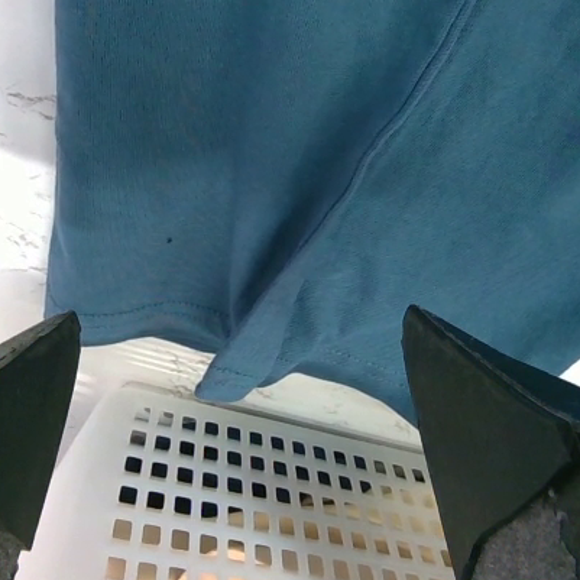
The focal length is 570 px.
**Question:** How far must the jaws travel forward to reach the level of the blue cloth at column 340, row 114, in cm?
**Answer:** About 5.0 cm along the axis.

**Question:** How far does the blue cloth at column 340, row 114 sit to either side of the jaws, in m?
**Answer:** 0.029 m to the right, approximately.

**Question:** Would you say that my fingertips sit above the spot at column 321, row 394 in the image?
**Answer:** Yes.

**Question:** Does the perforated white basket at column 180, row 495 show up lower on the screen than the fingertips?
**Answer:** Yes.

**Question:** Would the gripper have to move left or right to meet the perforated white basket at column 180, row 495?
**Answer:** Looks like left.

